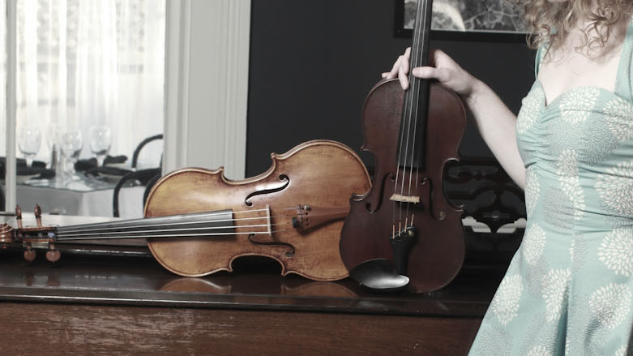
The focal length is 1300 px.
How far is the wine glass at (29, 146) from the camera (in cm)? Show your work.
Edge pixels: (30, 125), (28, 168)
Actual size ~ 13.3 cm
Size in pixels = sqrt((30 - 28)**2 + (168 - 125)**2) = 43 px
Distance = focal length * actual size / size in pixels = 1300 * 13.3 / 43 = 402.1 cm
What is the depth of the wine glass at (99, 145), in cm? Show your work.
Edge pixels: (100, 124), (100, 166)
Actual size ~ 13.0 cm
Size in pixels = 166 - 124 = 42 px
Distance = focal length * actual size / size in pixels = 1300 * 13.0 / 42 = 402.4 cm
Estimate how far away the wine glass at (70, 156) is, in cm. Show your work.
Edge pixels: (71, 130), (66, 183)
Actual size ~ 16.7 cm
Size in pixels = sqrt((71 - 66)**2 + (183 - 130)**2) = 53 px
Distance = focal length * actual size / size in pixels = 1300 * 16.7 / 53 = 409.6 cm
